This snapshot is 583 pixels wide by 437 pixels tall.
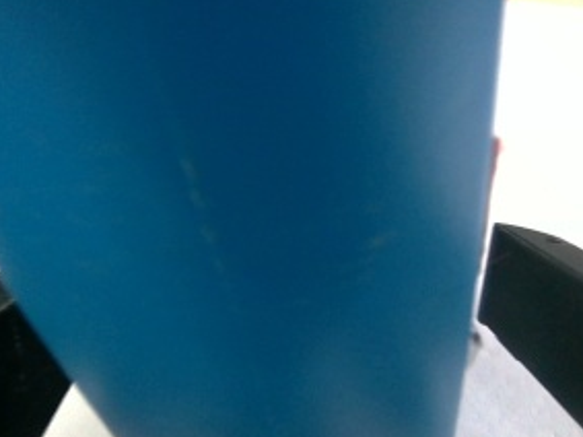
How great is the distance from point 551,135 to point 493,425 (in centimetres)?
15.4

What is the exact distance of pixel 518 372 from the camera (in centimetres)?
14.1

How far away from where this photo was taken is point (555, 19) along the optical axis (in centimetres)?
32.7

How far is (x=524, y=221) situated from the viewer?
7.36 inches

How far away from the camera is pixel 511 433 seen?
0.420 ft

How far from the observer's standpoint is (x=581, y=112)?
0.779ft

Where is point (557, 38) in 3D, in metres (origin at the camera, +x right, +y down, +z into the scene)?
(0.170, -0.116, 0.304)

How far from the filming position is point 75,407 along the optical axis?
0.15m

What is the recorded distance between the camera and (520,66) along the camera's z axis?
0.28m

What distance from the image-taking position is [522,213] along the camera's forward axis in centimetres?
19.0

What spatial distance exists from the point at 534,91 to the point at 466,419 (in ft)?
0.65

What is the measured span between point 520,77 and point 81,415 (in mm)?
282

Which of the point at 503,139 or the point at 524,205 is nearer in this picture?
the point at 524,205

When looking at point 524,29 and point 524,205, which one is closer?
point 524,205

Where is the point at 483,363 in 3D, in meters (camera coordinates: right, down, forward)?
(0.059, 0.045, 0.144)
